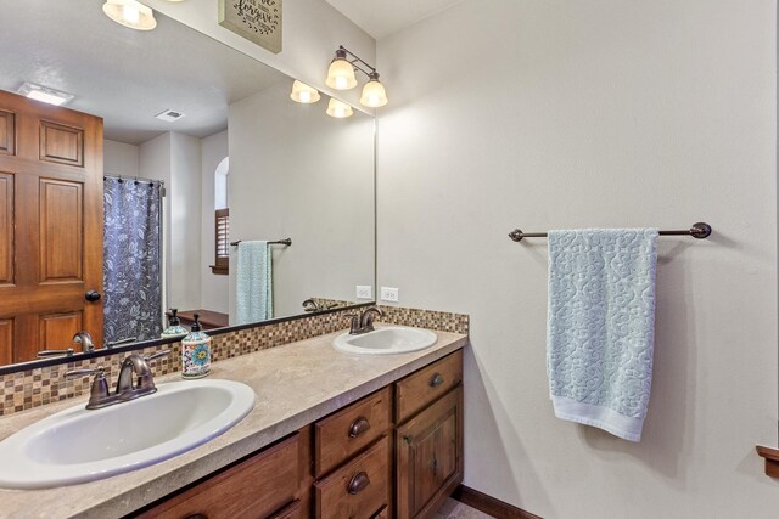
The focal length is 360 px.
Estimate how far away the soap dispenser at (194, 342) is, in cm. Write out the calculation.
Endpoints: (196, 313), (195, 378)
Physical size ≈ 21.7 cm
Apparent size = √((196 − 195)² + (378 − 313)²) = 65 px
Distance = focal length × physical size / apparent size = 360 × 21.7 / 65 = 120.2 cm
